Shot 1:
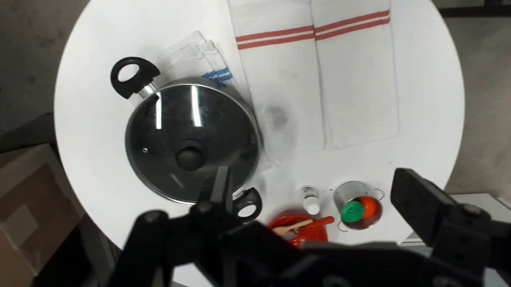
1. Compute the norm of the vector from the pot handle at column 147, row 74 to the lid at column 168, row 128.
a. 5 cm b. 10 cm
b. 10 cm
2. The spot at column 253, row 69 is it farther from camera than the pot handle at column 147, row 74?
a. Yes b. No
a. Yes
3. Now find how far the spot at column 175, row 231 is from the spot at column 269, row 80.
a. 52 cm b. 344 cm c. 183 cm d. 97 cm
a. 52 cm
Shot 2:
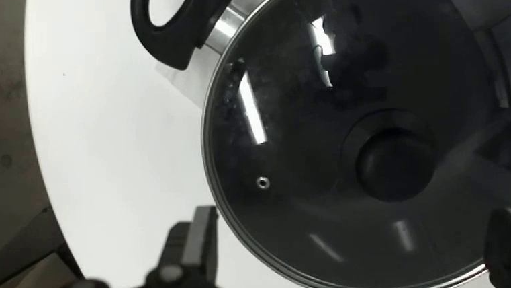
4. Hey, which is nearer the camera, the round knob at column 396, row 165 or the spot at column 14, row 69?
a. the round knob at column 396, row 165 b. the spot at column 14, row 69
a. the round knob at column 396, row 165
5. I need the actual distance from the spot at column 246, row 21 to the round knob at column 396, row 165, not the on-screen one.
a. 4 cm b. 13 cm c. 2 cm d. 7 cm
b. 13 cm
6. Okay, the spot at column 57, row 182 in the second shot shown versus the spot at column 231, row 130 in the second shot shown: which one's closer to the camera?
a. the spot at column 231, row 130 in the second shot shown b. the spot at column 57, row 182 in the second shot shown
a. the spot at column 231, row 130 in the second shot shown
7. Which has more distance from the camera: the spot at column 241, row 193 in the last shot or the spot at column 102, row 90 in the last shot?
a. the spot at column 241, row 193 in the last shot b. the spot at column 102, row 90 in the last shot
b. the spot at column 102, row 90 in the last shot
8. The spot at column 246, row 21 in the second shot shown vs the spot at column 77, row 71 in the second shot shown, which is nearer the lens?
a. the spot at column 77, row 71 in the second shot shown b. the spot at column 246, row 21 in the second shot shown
b. the spot at column 246, row 21 in the second shot shown
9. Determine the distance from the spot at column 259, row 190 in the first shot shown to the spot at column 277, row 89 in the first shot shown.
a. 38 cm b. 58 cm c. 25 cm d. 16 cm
c. 25 cm
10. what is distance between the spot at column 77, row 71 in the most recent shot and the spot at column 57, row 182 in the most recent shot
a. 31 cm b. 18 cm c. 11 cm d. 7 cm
c. 11 cm
